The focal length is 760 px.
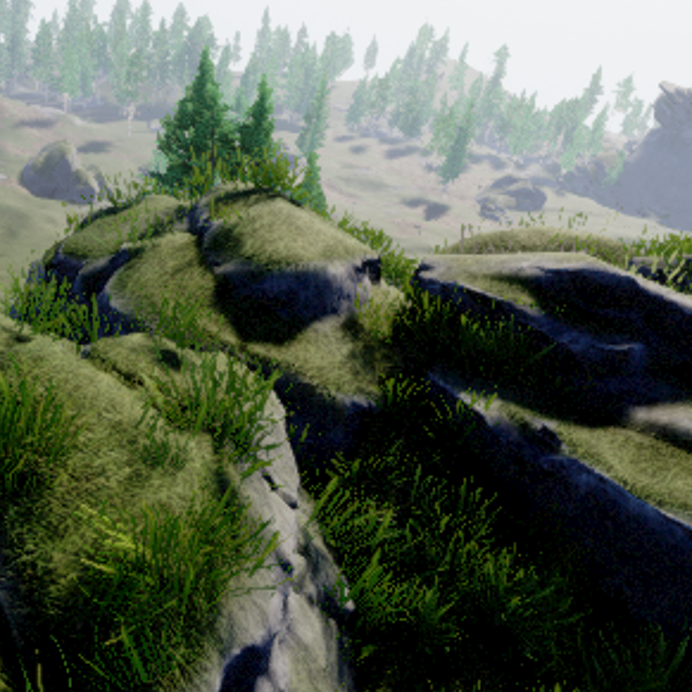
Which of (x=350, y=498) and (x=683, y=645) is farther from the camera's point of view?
(x=350, y=498)

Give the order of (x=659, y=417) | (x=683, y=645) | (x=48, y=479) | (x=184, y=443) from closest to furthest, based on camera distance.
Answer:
(x=48, y=479) → (x=184, y=443) → (x=683, y=645) → (x=659, y=417)

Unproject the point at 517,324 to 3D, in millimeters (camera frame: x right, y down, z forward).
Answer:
(1892, -205, 9623)

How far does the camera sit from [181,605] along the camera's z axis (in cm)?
414

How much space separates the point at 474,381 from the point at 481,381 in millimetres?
86

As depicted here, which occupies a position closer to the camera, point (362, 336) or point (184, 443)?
point (184, 443)

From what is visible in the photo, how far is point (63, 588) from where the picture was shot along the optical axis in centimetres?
396

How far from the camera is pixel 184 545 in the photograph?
450cm

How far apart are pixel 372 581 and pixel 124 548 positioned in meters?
3.35

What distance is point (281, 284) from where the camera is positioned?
9.28 m

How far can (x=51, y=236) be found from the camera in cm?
7350

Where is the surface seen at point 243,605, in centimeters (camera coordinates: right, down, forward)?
(-66, 167, 472)

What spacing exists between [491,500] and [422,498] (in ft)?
2.33

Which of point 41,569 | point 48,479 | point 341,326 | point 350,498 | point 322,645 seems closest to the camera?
point 41,569

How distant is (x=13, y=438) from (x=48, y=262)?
777cm

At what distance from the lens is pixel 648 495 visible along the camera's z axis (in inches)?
294

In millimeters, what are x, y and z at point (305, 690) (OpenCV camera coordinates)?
(-320, 2625, 5632)

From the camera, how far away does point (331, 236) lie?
10581 mm

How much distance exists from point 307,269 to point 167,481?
4.96 meters

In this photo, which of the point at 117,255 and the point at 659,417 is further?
the point at 117,255

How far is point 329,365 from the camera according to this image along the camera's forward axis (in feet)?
29.9

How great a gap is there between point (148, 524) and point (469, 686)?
3.86 m

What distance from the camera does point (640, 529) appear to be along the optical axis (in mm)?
7520
